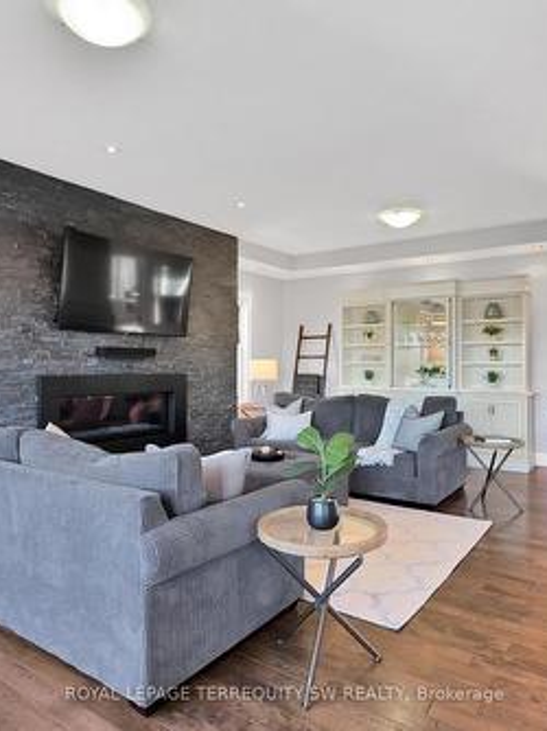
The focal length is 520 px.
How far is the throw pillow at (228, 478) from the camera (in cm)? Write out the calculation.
Opposite edges: (226, 449), (226, 500)
True size ≈ 22.3 cm
Size in the image = 500 - 449 = 51 px
Distance from the camera = focal length · true size / size in the image = 520 · 22.3 / 51 = 227.4 cm
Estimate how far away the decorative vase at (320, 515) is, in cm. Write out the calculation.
Opposite edges: (321, 495), (321, 530)
True size ≈ 14.0 cm
Size in the image = 530 - 495 = 35 px
Distance from the camera = focal length · true size / size in the image = 520 · 14.0 / 35 = 208.0 cm
